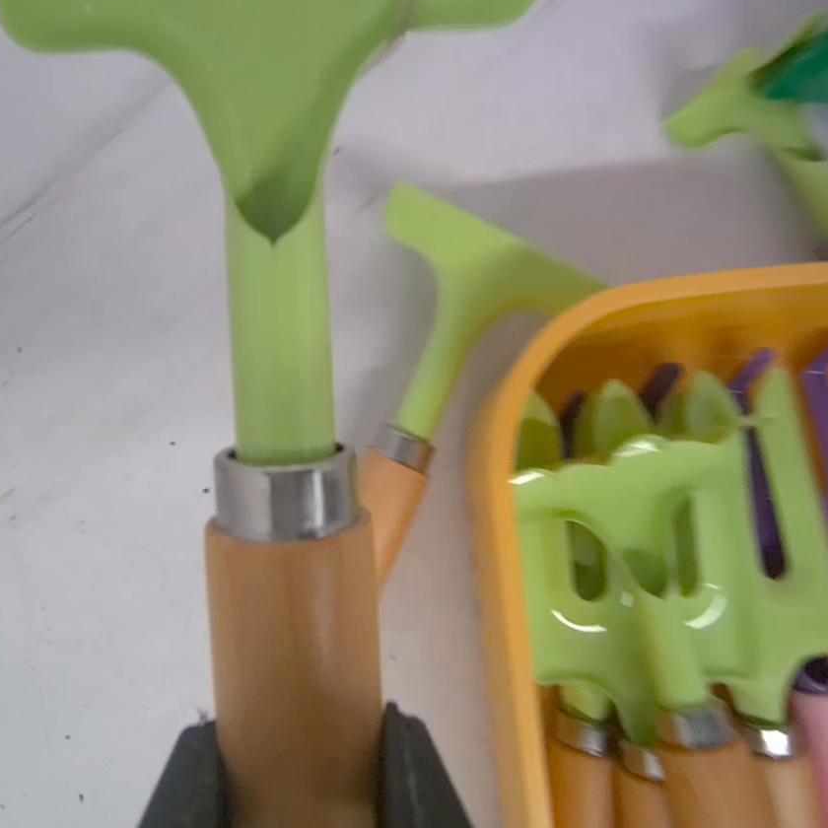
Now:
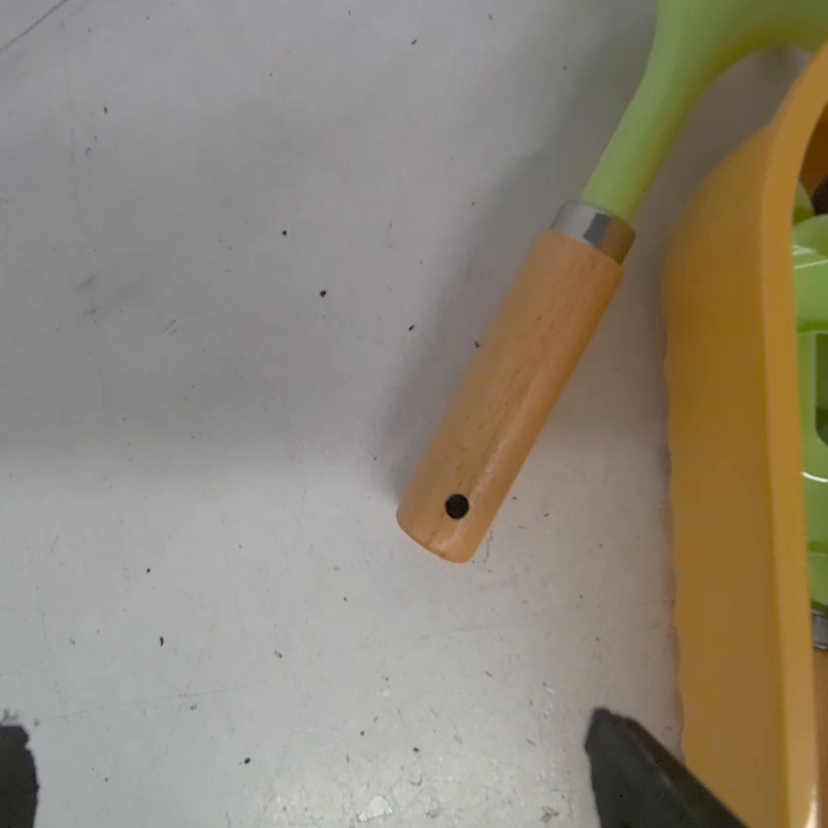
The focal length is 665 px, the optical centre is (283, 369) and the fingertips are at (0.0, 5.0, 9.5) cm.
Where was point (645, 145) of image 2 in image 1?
[435, 384]
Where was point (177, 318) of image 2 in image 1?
[86, 519]
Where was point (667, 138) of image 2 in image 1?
[451, 377]
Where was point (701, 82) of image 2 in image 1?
[472, 337]
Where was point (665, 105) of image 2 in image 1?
[447, 355]
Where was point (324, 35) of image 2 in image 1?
[199, 284]
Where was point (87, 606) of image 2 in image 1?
[14, 774]
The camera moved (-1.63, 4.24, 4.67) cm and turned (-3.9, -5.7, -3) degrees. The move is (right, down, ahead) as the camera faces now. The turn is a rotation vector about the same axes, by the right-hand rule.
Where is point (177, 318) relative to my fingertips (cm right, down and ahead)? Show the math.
Match in image 1: (86, 519)
Lens distortion: small, but non-square pixels can throw off triangulation
Depth ≈ 18.7 cm
Right of the camera = (x - centre x) * depth / focal length = (177 - 283) * 18.7 / 665 = -3.0 cm
Down from the camera = (y - centre y) * depth / focal length = (318 - 369) * 18.7 / 665 = -1.4 cm
From the fingertips = (right, down, depth) - fingertips = (-3.0, -1.4, 18.7) - (0.0, 5.0, 9.5) = (-3.0, -6.4, 9.2) cm
Between the fingers? no
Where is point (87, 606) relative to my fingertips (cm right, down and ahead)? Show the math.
Match in image 1: (14, 774)
Lens distortion: small, but non-square pixels can throw off triangulation
Depth ≈ 18.7 cm
Right of the camera ≈ -5.5 cm
Down from the camera ≈ 6.3 cm
From the fingertips = (right, down, depth) - fingertips = (-5.5, 6.3, 18.7) - (0.0, 5.0, 9.5) = (-5.5, 1.3, 9.2) cm
Between the fingers? no
